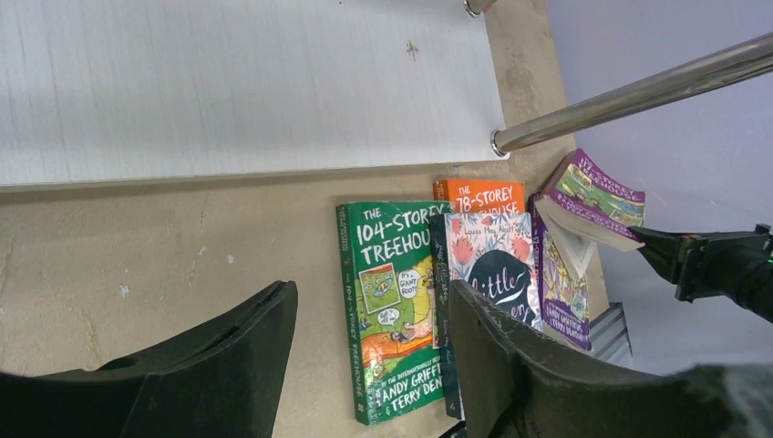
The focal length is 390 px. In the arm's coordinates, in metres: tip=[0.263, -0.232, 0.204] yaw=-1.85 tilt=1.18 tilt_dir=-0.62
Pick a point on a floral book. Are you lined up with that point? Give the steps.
Floral book: at (481, 241)
Going straight down, the gripper lands at: (251, 297)
Offset right in the image ≈ 0.238 m
Offset up in the image ≈ 0.064 m
Image right, in the arm's axes = (cos(yaw), sin(yaw)) = (cos(-1.85), sin(-1.85)) = (-0.276, -0.961)
Image up, in the arm's axes = (-sin(yaw), cos(yaw)) = (0.961, -0.276)
Move = offset right × image right + offset up × image up = 0.238 × (-0.276, -0.961) + 0.064 × (0.961, -0.276) = (-0.004, -0.246) m
Goal = tip + move = (0.263, -0.232) + (-0.004, -0.246) = (0.259, -0.478) m
Distance to move = √((-0.004)² + (-0.246)²) = 0.246 m
Lined up (within 0.02 m)? 0.246 ≥ 0.02, so no
